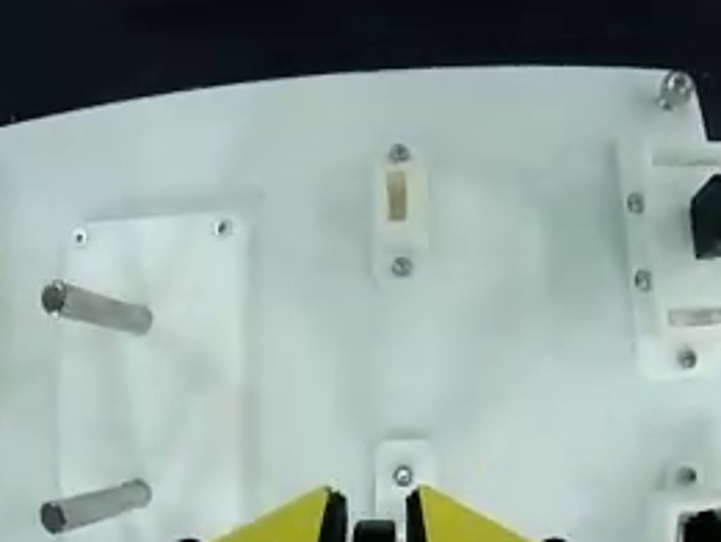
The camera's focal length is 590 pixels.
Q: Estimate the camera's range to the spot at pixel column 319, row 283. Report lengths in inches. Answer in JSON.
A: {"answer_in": 6.4}
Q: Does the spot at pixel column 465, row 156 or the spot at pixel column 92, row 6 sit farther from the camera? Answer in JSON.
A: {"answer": "spot at pixel column 92, row 6"}
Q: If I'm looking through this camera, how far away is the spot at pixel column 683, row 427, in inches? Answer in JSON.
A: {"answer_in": 5.4}
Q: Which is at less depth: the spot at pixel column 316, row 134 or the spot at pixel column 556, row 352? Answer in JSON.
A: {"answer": "spot at pixel column 556, row 352"}
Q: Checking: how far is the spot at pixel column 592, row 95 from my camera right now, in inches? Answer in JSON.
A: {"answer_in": 6.3}
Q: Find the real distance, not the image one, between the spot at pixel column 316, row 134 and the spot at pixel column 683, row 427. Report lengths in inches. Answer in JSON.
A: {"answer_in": 5.3}
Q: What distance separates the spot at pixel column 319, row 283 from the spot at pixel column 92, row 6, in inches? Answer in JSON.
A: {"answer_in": 6.2}
